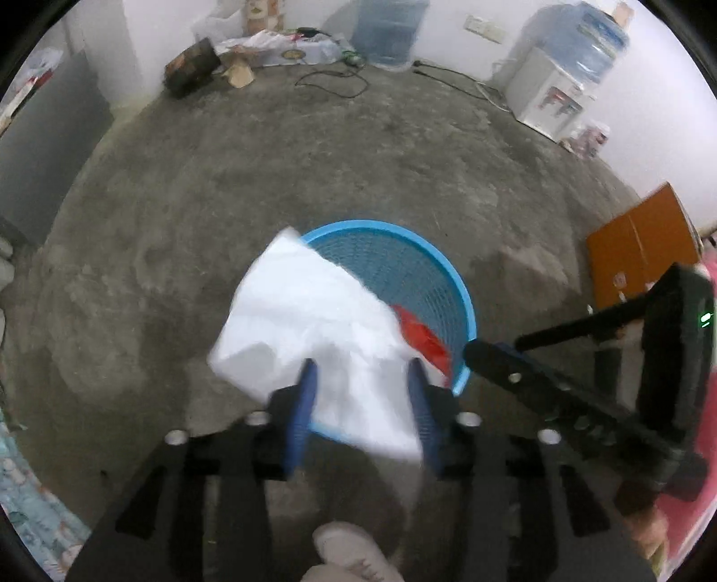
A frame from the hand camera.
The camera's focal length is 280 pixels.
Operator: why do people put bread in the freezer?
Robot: freezing bread keeps it from going stale or moldy for much longer.
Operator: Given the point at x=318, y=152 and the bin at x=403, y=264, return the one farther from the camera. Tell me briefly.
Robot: The point at x=318, y=152 is further.
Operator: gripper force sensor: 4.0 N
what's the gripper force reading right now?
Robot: the gripper force reads 4.0 N.
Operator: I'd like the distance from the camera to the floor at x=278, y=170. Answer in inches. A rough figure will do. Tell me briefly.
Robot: Estimated at 23 inches.
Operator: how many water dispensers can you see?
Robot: just one
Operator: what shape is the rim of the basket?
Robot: the basket's rim is round.
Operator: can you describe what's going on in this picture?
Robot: a gripper is over a blue basket on a bare grey floor, with a white cloth draped over the basket and something red inside it. along the white wall at the back there's a water dispenser, some cables and assorted clutter. a person's shoe shows at the bottom edge.
